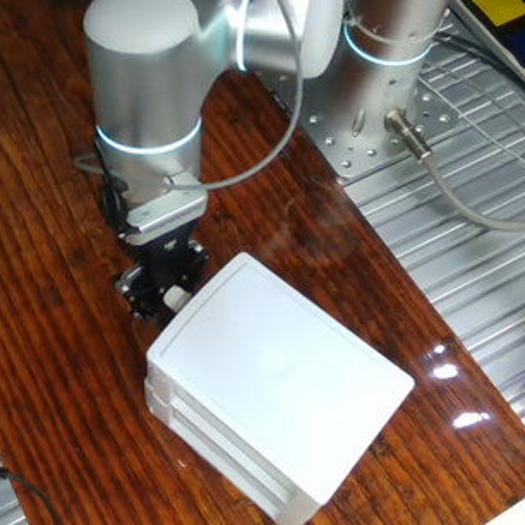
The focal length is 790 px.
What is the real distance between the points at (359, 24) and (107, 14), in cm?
53.3
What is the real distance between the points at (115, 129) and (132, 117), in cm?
2.8
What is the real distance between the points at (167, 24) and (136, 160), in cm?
15.0
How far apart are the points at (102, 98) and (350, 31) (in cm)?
51.1
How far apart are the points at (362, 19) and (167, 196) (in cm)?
44.8
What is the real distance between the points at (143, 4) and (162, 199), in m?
0.213
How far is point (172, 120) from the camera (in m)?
0.704
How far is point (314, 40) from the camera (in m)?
0.718
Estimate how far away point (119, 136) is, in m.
0.719
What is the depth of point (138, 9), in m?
0.617
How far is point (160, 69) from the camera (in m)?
0.659
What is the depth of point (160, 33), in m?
0.634
